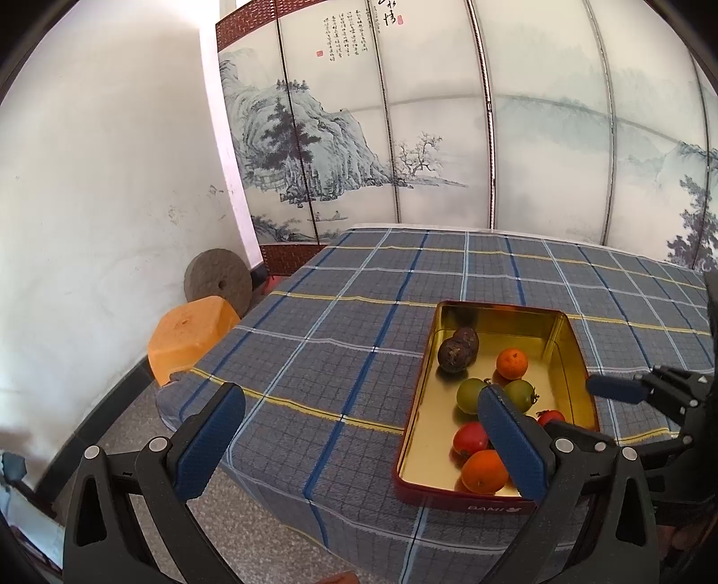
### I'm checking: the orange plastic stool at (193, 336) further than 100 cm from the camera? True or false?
false

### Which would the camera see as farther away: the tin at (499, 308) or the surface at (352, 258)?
surface at (352, 258)

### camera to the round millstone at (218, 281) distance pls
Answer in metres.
1.55

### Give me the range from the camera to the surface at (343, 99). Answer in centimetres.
109

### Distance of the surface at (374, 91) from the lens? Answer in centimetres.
101

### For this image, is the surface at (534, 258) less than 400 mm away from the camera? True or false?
false

